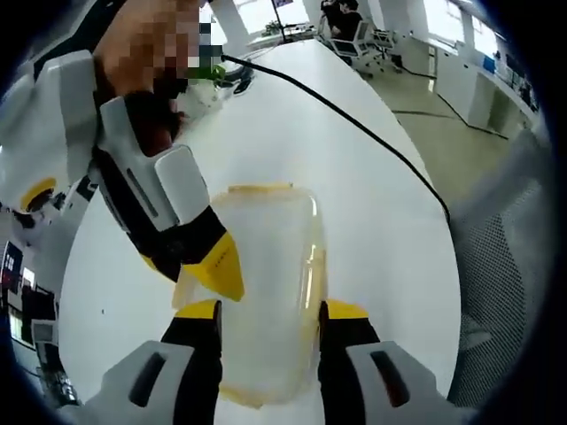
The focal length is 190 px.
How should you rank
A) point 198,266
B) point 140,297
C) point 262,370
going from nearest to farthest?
1. point 198,266
2. point 262,370
3. point 140,297

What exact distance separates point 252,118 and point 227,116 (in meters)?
0.10

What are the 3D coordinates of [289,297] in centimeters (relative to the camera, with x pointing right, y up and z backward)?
(1.0, -8.6, -18.2)

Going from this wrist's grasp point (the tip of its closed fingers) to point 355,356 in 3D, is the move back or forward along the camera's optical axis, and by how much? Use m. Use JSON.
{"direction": "back", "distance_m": 0.075}

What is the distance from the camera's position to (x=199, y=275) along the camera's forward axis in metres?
0.08

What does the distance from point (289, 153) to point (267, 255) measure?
17.0 centimetres

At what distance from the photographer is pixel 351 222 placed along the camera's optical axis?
0.21 metres

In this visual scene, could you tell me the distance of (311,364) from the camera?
0.454ft

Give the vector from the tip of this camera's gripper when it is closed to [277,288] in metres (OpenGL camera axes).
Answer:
(0.000, -0.028, -0.065)

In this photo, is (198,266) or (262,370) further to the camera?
(262,370)

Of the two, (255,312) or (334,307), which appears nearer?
(334,307)

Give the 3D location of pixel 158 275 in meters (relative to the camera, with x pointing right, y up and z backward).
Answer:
(-0.186, -0.094, -0.233)

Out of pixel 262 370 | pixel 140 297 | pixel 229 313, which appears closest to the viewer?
pixel 262 370

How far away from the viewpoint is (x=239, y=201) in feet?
0.87

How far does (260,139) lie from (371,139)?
20.2 cm

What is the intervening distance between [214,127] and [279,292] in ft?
1.40

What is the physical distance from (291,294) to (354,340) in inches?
5.00

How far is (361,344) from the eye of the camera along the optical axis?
0.183ft

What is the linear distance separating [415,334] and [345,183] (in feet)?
0.68

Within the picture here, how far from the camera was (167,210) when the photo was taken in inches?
2.47

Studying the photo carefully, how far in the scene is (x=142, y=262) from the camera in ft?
0.84

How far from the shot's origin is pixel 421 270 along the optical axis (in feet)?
0.51

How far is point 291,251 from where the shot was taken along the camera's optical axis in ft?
0.68

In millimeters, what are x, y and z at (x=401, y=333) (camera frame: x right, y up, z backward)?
(122, -119, -129)

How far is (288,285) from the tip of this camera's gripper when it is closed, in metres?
0.07

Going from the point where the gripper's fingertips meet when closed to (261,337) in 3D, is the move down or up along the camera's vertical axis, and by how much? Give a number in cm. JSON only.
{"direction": "down", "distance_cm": 7.7}

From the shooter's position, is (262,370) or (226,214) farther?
(226,214)
